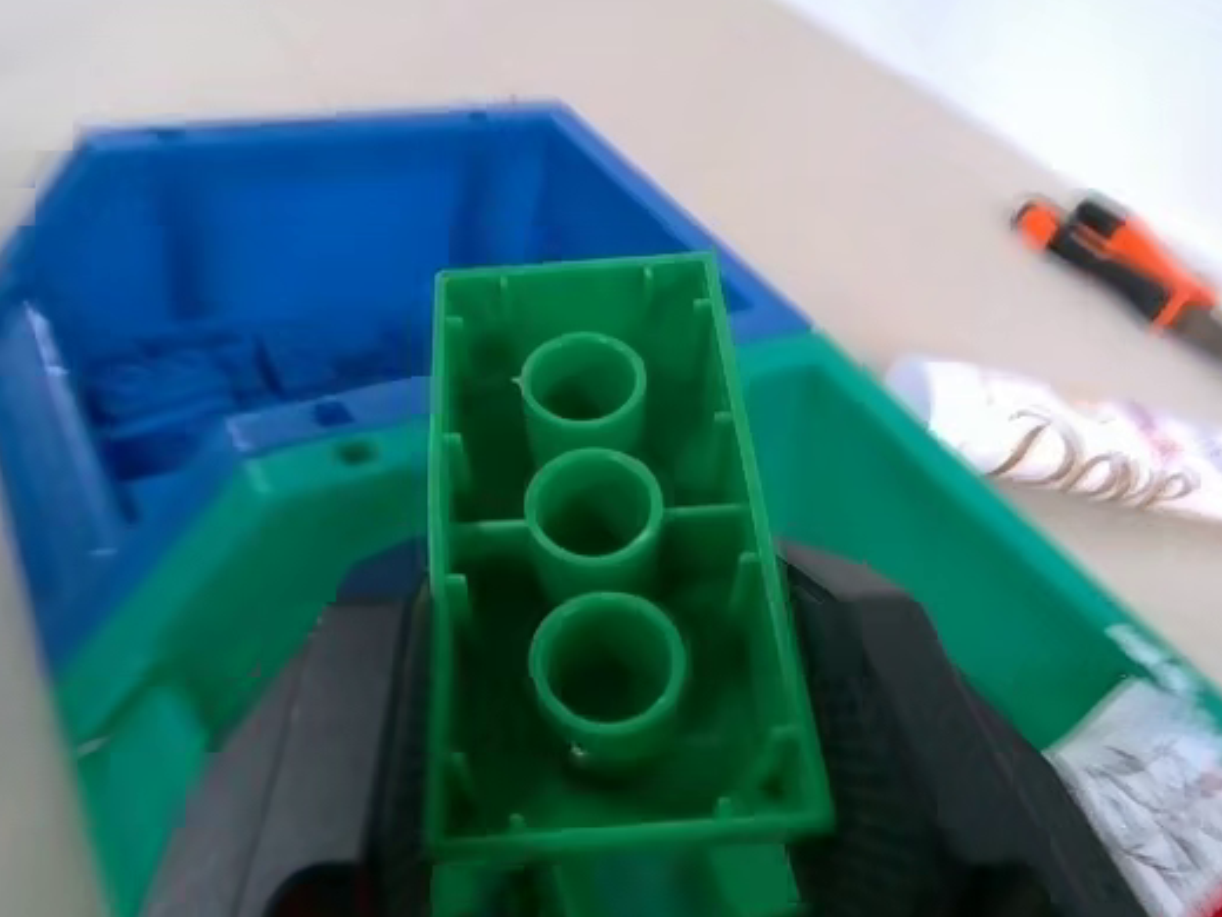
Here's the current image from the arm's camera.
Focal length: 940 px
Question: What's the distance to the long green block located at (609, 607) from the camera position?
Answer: Somewhere near 77 millimetres.

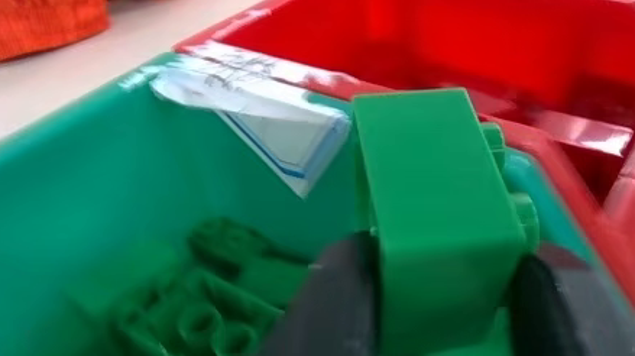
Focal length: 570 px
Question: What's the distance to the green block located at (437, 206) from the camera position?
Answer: Somewhere near 85 millimetres.

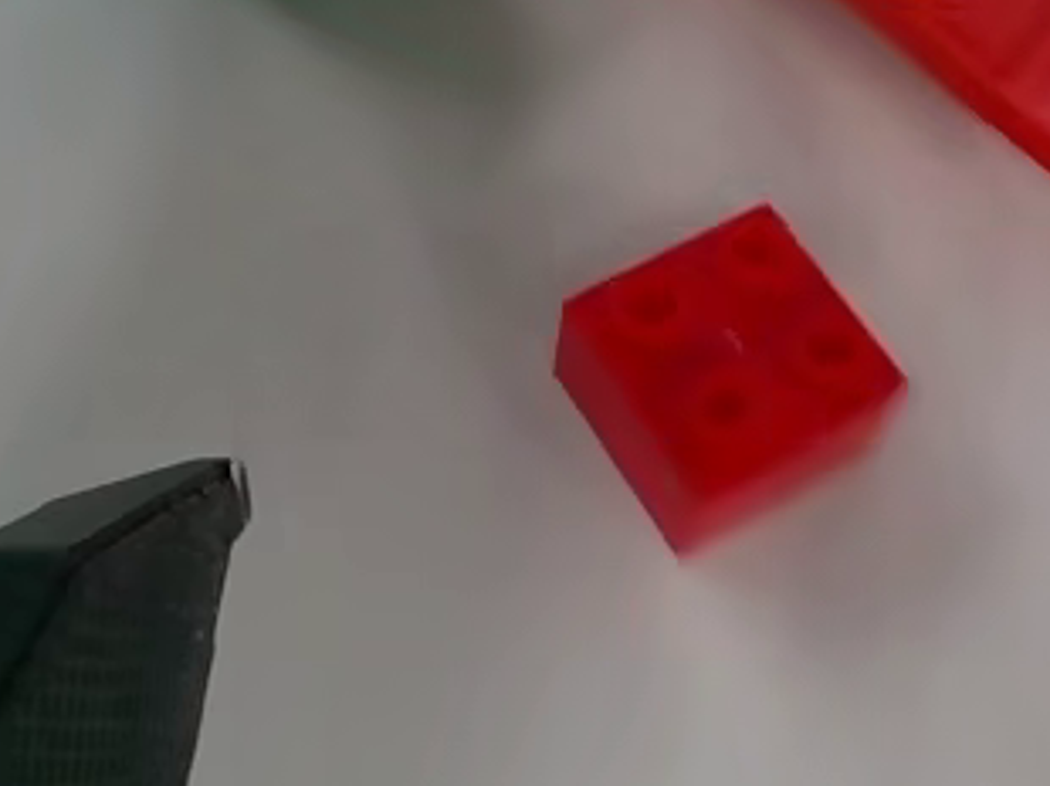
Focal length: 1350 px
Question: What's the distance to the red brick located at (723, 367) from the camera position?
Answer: Somewhere near 165 millimetres.

